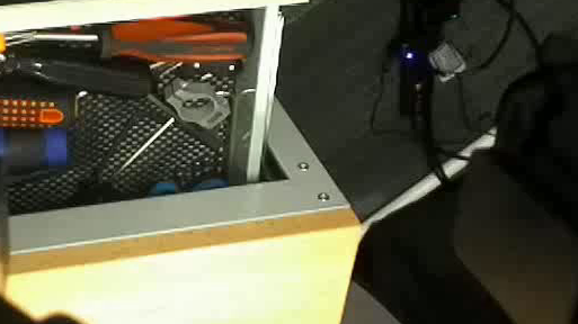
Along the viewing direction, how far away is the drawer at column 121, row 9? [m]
about 0.51 metres
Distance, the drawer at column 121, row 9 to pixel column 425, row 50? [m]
about 1.36 metres
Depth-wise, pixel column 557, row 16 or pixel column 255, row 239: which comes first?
pixel column 255, row 239
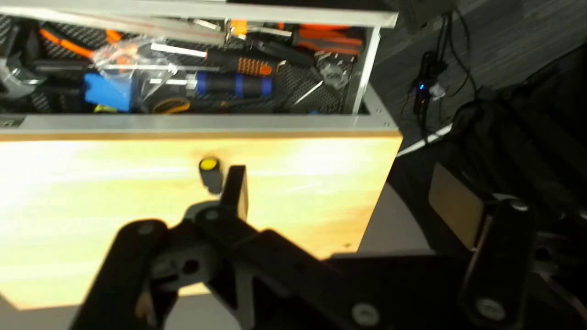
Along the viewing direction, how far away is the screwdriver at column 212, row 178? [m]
about 0.51 metres
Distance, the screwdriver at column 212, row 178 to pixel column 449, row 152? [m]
about 1.65 metres
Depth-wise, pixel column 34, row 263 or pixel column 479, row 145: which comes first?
pixel column 34, row 263
